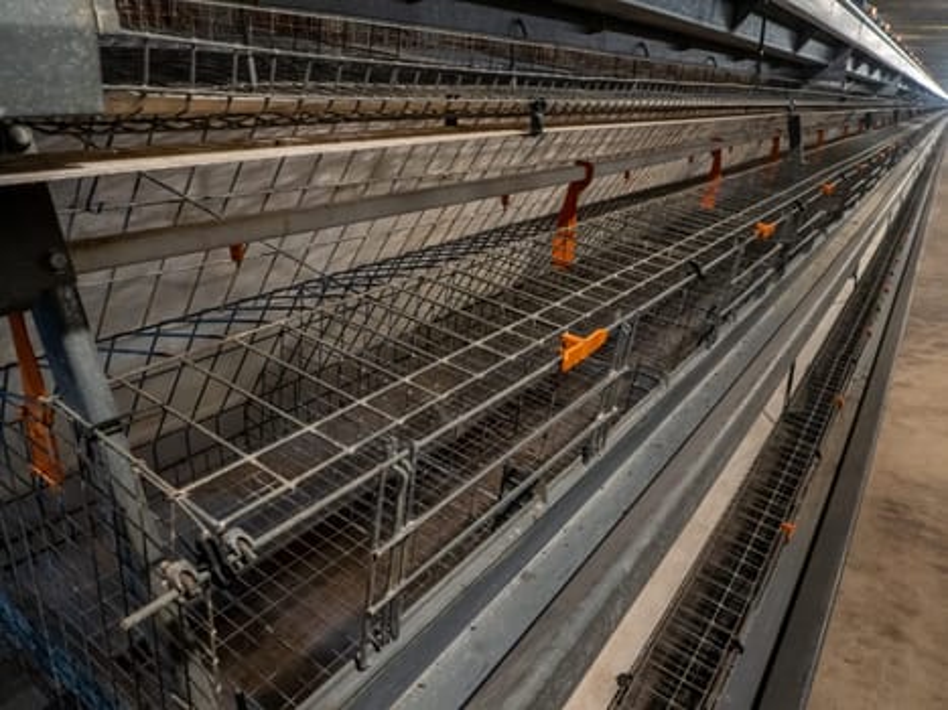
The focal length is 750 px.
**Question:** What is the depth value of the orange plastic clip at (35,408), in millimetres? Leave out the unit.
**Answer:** 827

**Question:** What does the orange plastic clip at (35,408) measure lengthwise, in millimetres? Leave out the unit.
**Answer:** 180

